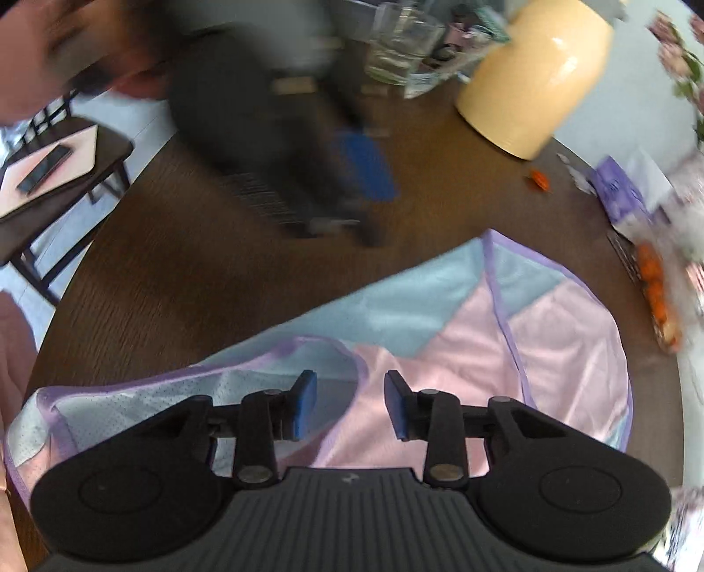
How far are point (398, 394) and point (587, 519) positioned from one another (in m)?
0.075

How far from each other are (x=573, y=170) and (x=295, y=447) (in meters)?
0.605

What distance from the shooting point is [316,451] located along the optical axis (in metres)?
0.162

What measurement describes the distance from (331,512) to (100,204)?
4.316 feet

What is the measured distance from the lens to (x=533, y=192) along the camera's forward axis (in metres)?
0.361

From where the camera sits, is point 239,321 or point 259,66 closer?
point 259,66

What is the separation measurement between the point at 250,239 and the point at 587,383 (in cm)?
31.9

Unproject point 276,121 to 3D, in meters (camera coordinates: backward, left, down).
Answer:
(-0.091, 0.023, -0.055)

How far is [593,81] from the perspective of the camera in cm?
27.1

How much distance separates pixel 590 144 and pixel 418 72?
0.722 m

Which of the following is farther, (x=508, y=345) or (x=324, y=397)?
(x=508, y=345)

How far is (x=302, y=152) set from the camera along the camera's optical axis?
0.108 meters

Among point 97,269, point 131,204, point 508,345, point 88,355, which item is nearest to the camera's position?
point 88,355

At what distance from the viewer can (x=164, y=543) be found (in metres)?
0.033

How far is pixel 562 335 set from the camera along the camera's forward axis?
26.1cm

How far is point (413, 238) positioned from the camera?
0.839ft

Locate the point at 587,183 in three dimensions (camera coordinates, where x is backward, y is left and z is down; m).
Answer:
(-0.453, -0.424, -0.204)

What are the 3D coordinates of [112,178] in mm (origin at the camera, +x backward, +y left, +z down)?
(-743, 705, -351)

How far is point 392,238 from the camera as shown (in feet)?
0.816

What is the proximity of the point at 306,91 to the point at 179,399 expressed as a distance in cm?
15.9

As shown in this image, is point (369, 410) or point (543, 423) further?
point (369, 410)

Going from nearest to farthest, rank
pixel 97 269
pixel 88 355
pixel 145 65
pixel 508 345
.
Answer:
pixel 145 65 < pixel 88 355 < pixel 97 269 < pixel 508 345

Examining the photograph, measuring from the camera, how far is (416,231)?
0.261 meters
